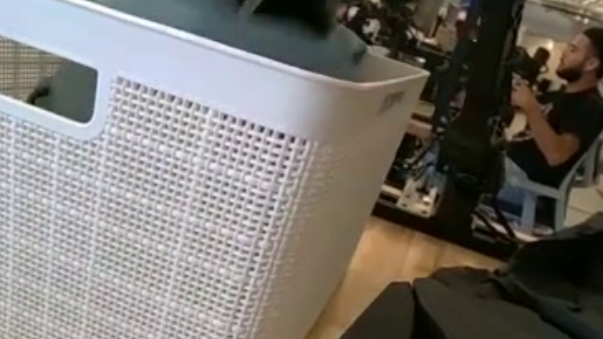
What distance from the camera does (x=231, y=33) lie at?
310mm

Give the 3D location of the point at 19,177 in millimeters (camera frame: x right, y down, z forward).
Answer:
(-128, 4, 259)

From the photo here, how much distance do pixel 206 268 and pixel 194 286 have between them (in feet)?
0.039

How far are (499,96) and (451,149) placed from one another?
0.297 feet

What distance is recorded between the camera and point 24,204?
263mm

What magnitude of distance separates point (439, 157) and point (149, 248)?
1.740 ft

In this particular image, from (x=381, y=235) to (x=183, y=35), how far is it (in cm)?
50.1

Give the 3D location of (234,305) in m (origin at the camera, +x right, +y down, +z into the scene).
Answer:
(-0.029, 0.060, 0.237)

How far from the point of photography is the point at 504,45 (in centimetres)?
61.6

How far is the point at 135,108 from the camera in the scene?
0.742 ft

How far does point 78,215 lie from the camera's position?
0.830 feet

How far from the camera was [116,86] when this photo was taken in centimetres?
22.6

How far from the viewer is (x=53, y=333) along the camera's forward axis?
0.282m

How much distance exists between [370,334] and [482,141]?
0.634 metres

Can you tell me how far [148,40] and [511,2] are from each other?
19.68 inches

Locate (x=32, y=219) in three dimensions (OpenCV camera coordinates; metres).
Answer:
(-0.125, 0.024, 0.263)

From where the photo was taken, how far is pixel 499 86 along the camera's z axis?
641 millimetres

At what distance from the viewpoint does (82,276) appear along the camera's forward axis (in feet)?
0.864
